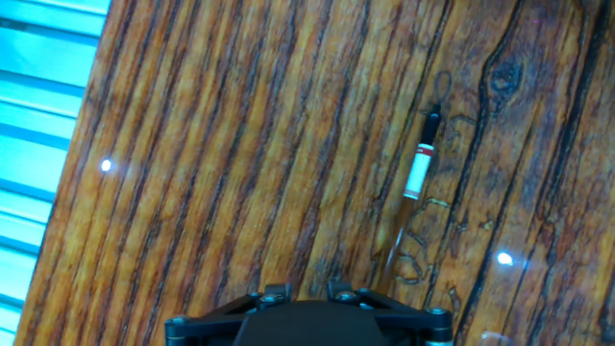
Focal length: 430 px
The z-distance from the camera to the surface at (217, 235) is 30.0 cm.
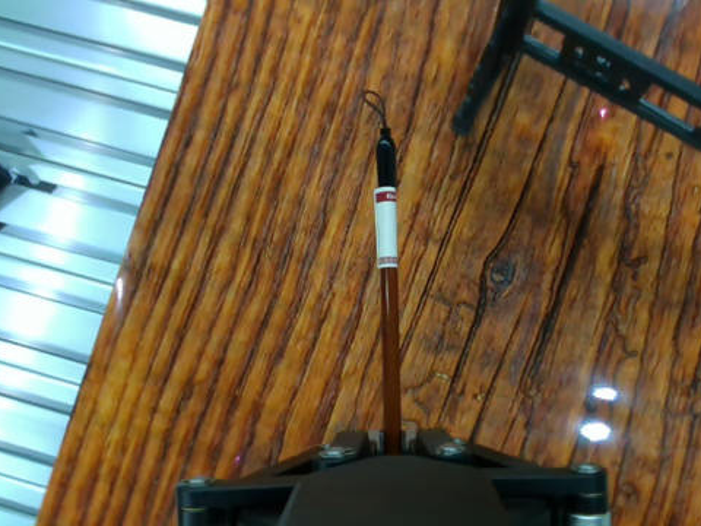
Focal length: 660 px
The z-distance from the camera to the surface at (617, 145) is 50.8 cm.
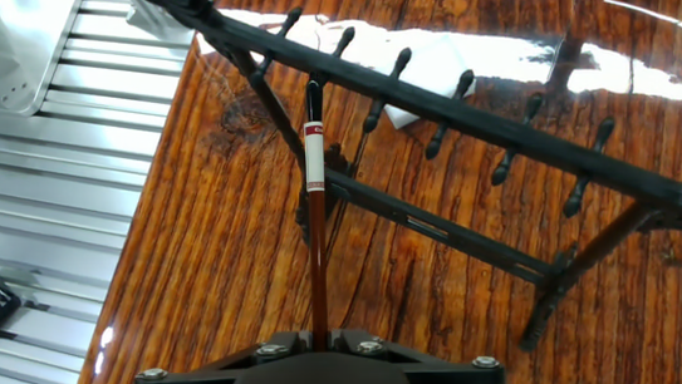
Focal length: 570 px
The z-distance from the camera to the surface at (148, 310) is 64.0 cm.
